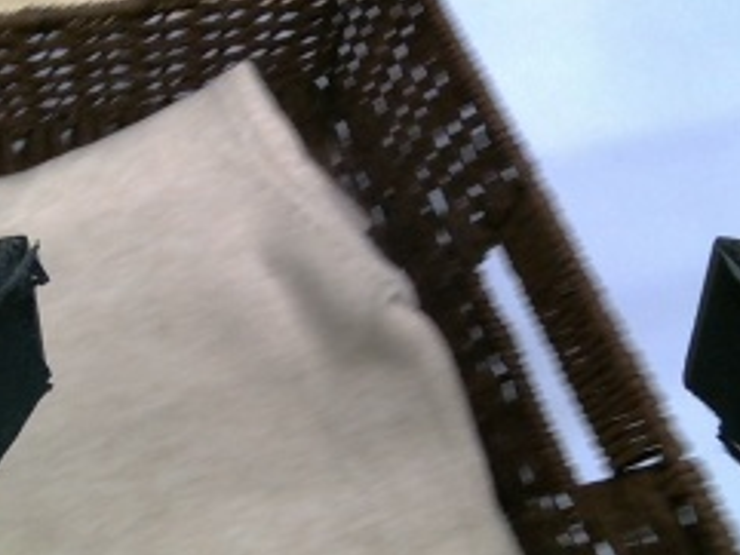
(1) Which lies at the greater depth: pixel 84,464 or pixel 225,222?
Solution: pixel 225,222
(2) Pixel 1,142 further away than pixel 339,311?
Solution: yes
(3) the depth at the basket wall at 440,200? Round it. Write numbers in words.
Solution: twenty-five centimetres
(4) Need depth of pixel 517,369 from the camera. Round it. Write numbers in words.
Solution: twenty-three centimetres
